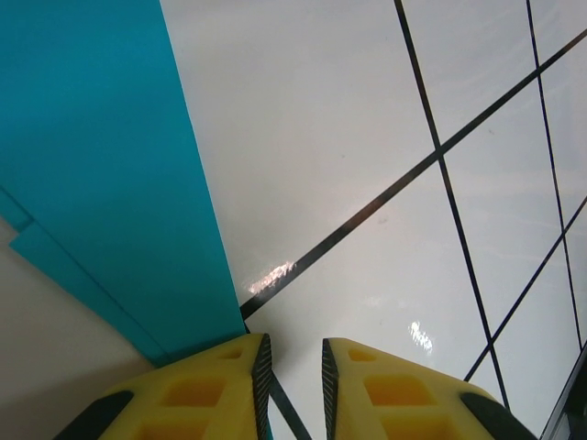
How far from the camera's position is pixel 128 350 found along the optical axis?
0.077 metres

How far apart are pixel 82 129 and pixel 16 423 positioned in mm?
56

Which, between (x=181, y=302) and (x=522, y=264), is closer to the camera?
(x=181, y=302)

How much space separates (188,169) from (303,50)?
4.8 centimetres

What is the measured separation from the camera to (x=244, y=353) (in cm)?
7.9

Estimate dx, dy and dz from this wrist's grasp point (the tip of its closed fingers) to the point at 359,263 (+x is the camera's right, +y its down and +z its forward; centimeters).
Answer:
(2.0, -2.1, 2.4)

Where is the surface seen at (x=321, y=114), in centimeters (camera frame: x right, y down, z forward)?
(0.9, -3.1, 10.4)

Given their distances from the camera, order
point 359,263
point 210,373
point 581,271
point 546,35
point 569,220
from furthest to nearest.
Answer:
point 581,271 → point 569,220 → point 546,35 → point 359,263 → point 210,373

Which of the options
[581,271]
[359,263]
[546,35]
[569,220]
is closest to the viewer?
[359,263]

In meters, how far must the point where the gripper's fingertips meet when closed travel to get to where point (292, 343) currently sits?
0.010

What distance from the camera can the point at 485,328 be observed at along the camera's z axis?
0.170m

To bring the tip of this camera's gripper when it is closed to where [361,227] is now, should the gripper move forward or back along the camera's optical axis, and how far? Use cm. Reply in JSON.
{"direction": "forward", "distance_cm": 2.3}

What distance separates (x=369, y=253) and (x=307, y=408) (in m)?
0.051

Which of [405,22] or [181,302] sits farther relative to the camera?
[405,22]

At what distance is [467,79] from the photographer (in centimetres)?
14.8

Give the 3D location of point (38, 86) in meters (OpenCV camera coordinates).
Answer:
(-0.045, -0.024, 0.063)

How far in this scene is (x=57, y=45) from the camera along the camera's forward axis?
65mm

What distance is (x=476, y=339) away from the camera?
0.165 meters

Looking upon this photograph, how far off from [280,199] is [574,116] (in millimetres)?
223

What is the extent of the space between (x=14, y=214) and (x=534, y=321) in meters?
0.241

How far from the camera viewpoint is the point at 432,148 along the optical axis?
13.7cm

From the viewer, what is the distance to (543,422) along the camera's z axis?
8.70 inches

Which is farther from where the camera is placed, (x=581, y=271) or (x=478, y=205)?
(x=581, y=271)

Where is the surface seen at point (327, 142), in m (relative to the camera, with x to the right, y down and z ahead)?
(0.011, -0.023, 0.107)

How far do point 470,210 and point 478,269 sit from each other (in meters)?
0.028

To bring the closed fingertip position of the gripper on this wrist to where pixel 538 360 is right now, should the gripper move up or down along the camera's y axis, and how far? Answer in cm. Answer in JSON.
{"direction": "down", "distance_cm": 4.7}

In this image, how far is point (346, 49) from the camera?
4.27 inches
